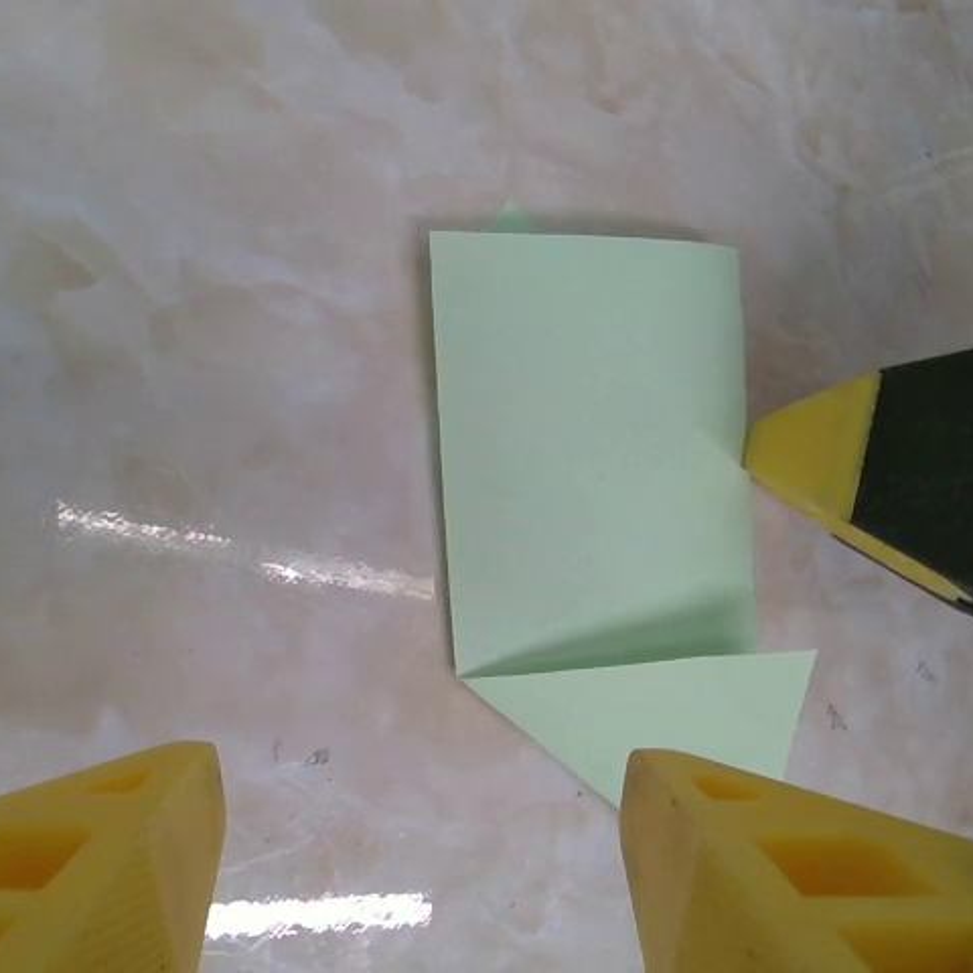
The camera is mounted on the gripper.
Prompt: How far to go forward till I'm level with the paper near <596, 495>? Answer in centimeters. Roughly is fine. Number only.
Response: 12

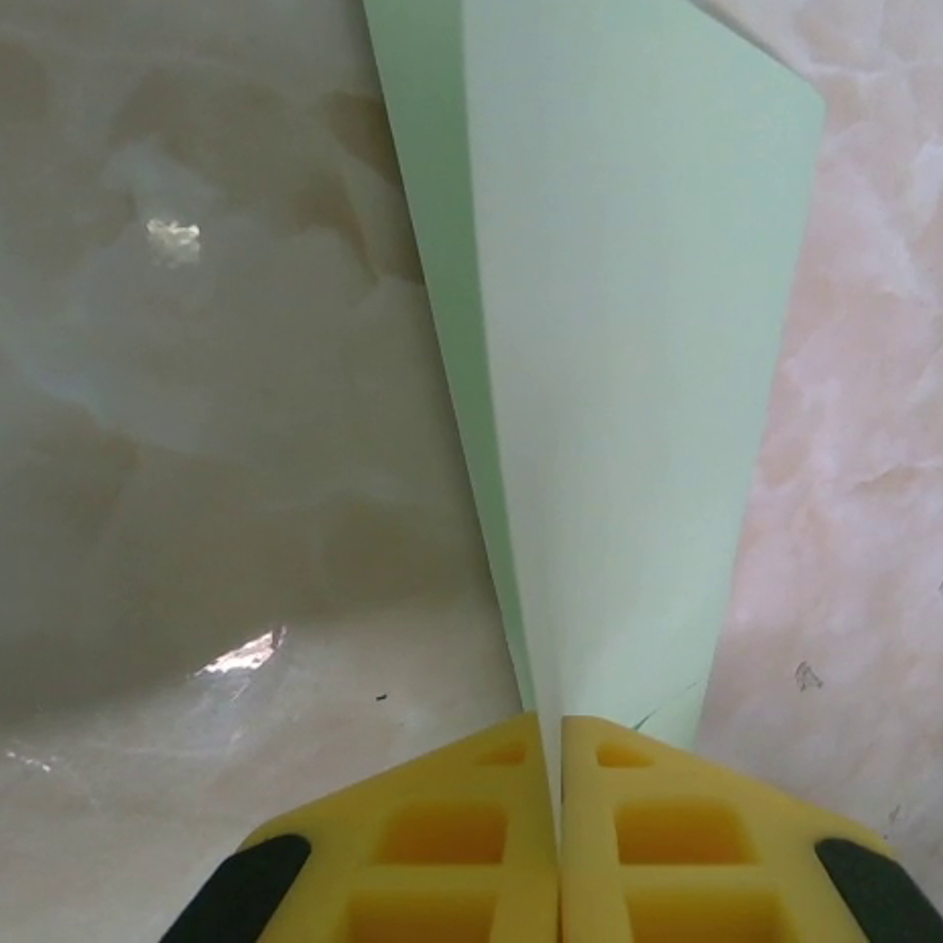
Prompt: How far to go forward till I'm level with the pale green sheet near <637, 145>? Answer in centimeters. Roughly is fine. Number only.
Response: 5

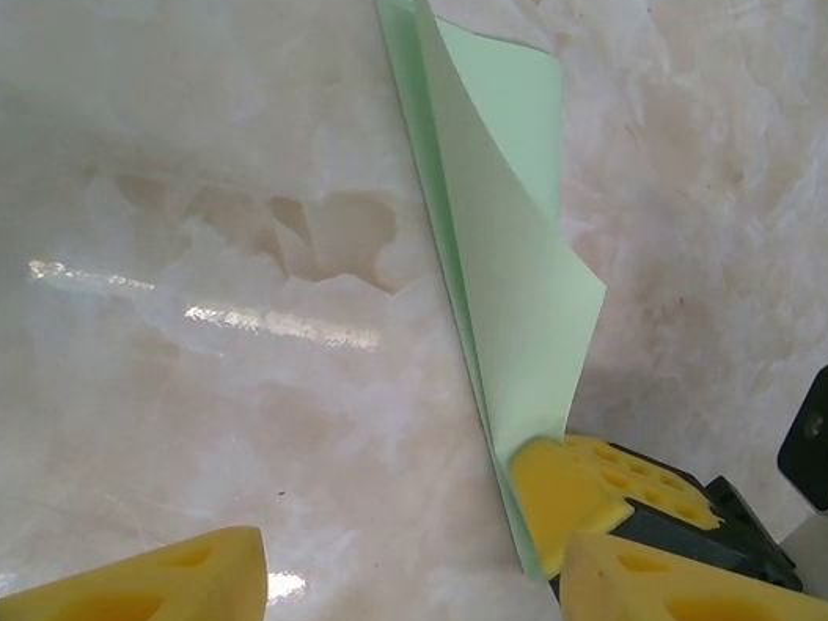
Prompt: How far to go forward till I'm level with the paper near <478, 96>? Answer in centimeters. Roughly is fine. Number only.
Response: 14

